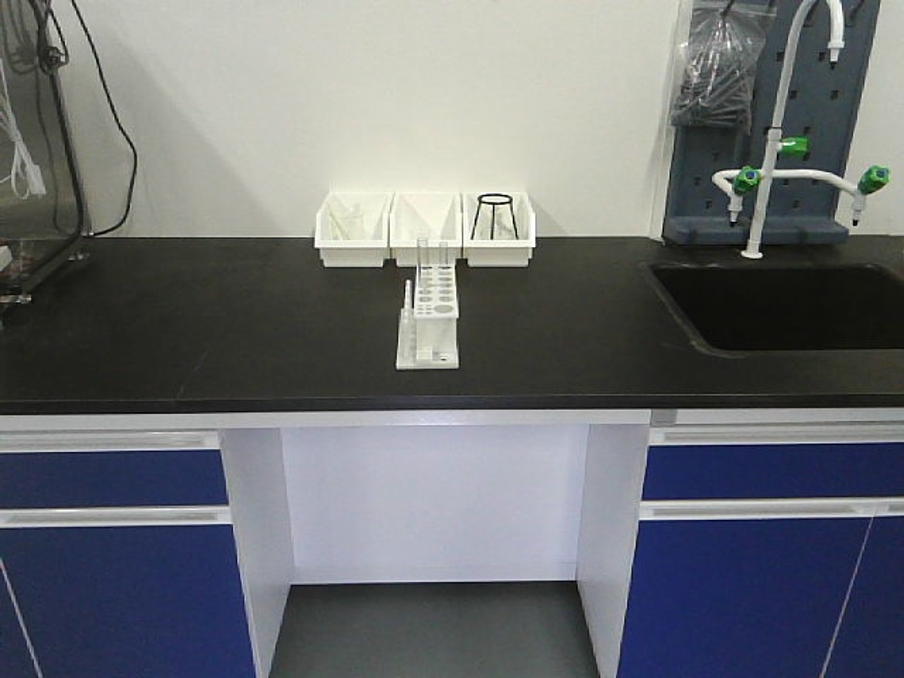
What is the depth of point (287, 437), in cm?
148.3
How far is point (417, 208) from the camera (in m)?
1.651
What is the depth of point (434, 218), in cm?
166.1
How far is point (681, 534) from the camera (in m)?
1.177
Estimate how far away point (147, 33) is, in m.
1.519
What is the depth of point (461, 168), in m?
1.625
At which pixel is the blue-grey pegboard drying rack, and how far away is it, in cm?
(822, 95), 154.2 cm
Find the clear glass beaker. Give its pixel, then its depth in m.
(345, 221), 1.623 m
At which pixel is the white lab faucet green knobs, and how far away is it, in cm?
(872, 180), 128.9 cm
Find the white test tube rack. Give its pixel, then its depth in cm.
(428, 324), 109.7 cm
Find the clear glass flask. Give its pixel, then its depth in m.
(495, 221), 1.570 m
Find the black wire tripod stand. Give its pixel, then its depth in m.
(493, 204), 1.633 m
